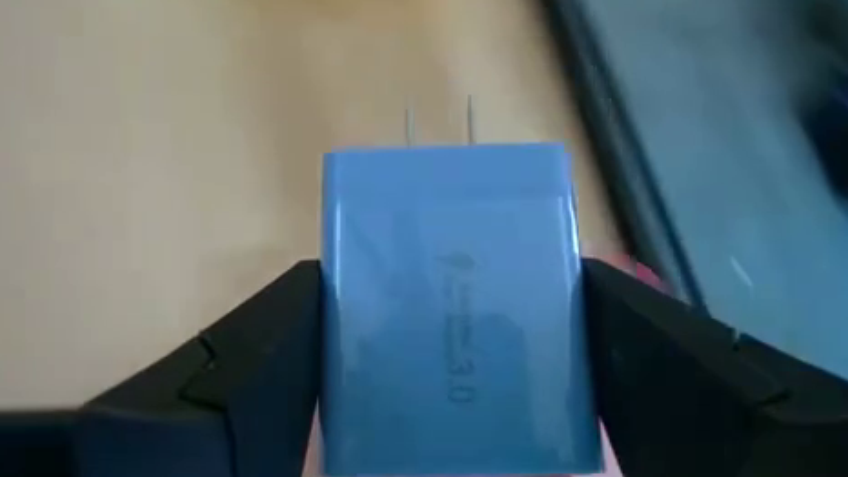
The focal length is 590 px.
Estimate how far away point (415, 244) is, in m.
0.10
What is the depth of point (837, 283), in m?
2.11
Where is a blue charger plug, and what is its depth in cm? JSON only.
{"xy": [448, 299], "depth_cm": 9.7}
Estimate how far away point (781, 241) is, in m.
2.03
